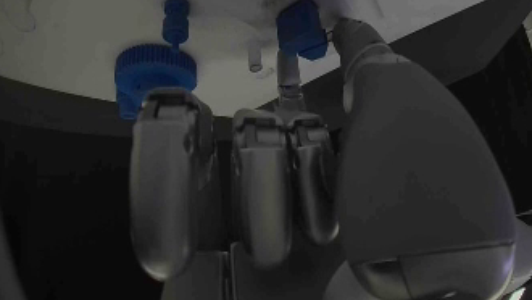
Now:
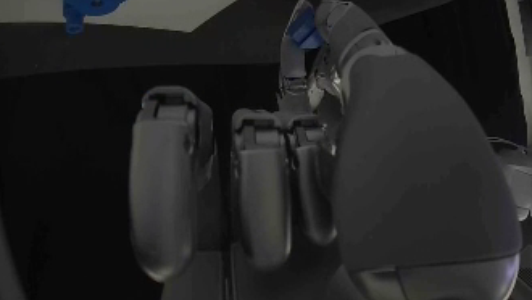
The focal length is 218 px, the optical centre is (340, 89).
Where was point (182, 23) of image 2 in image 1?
[232, 110]
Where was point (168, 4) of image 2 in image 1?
[222, 96]
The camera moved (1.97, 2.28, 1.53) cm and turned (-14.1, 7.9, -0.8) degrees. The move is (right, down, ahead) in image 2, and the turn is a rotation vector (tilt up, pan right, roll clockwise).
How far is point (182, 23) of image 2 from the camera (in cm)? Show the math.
Match in image 1: (232, 110)
Lens distortion: too large to triangulate
Estimated depth ~ 22.4 cm
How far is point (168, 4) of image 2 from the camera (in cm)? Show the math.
Match in image 1: (222, 96)
Lens distortion: too large to triangulate
Estimated depth ~ 17.2 cm
